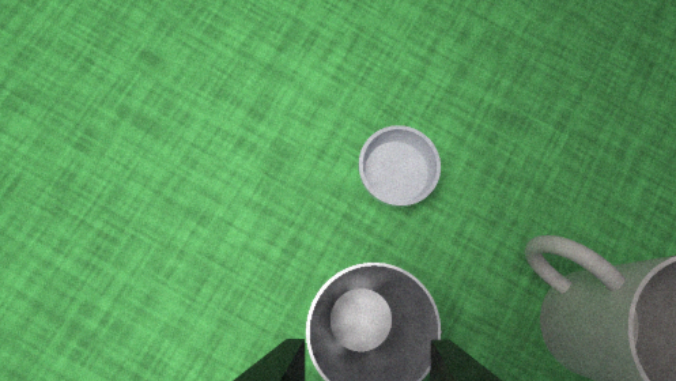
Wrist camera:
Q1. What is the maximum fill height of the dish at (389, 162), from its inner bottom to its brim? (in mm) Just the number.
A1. 16

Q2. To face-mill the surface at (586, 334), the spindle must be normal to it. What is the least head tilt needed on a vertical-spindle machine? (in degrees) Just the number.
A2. 88

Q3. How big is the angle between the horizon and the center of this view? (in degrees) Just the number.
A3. 76

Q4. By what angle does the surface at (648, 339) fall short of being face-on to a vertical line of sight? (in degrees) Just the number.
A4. 88

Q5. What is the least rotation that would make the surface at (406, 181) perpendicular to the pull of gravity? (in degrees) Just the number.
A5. 0

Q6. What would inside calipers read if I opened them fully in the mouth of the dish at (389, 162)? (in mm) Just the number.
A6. 49

